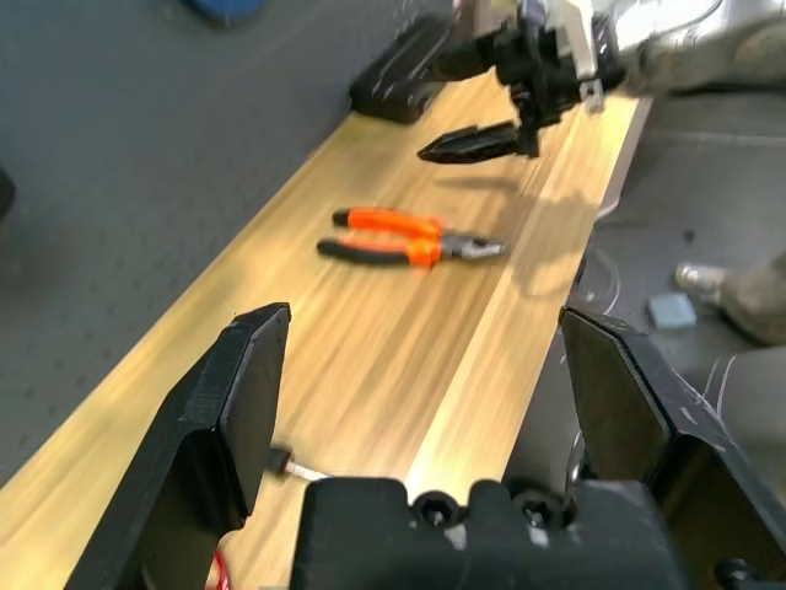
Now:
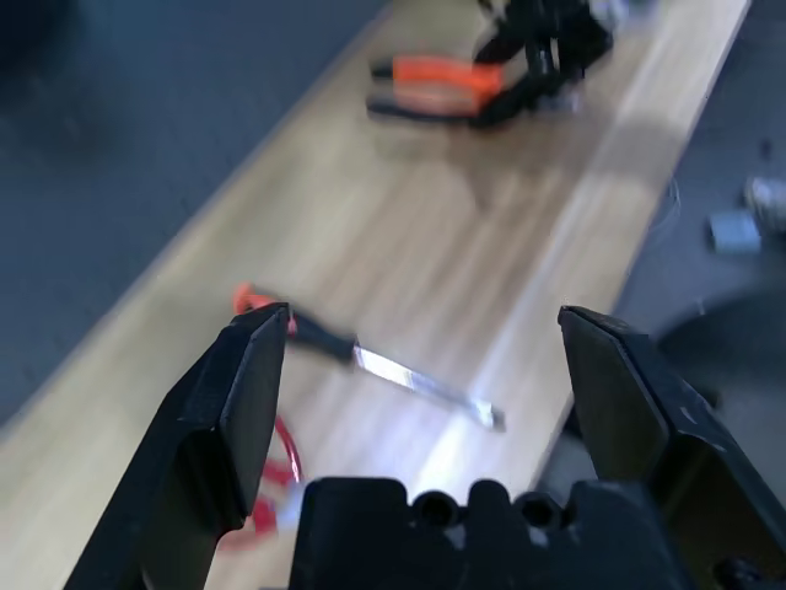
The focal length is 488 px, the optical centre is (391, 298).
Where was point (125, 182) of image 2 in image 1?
[69, 311]
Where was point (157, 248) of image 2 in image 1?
[101, 369]
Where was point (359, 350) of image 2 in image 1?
[294, 460]
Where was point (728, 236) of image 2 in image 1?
[666, 312]
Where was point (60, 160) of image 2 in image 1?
[4, 297]
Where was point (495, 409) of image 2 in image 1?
hidden
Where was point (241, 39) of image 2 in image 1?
[184, 178]
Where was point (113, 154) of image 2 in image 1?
[58, 287]
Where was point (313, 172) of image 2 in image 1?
[255, 288]
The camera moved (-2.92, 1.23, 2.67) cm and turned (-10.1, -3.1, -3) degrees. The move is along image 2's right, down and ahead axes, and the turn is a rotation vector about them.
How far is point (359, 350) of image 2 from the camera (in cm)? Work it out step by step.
In image 1: (294, 460)
Lens distortion: small
With the camera's turn undone = (294, 460) rotated by (10.1, 3.1, 3) degrees = (319, 364)
Parallax in x = 319 − 359 = -40 px
Pixels from centre = 319 − 391 = -72 px
Depth = (focal length × move right − pixels from centre × move ahead) ÷ parallax = (488 × (-2.92) − (-72) × 2.67) ÷ (-40) = (-1424.96 − (-192.24)) ÷ (-40) = -1232.72 ÷ (-40) = 30.8 cm
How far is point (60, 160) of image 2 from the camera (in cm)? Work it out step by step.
In image 1: (4, 297)
Lens distortion: small
With the camera's turn undone = (4, 297) rotated by (10.1, 3.1, 3) degrees = (41, 193)
Parallax in y = 193 − 160 = 33 px
Pixels from centre = 193 − 298 = -105 px
Depth = (focal length × move down − pixels from centre × move ahead) ÷ parallax = (488 × 1.23 − (-105) × 2.67) ÷ 33 = (600.24 − (-280.35)) ÷ 33 = 880.59 ÷ 33 = 26.7 cm
